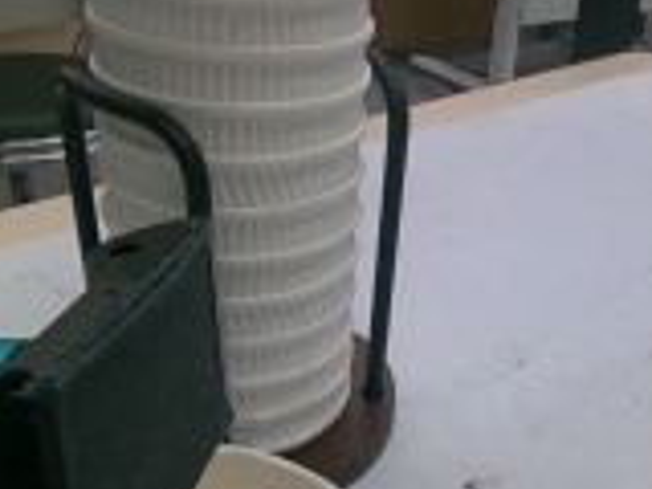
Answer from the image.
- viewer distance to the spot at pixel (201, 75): 22.6 centimeters
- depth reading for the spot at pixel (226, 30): 22.1 centimeters
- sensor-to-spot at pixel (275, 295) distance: 26.0 centimeters
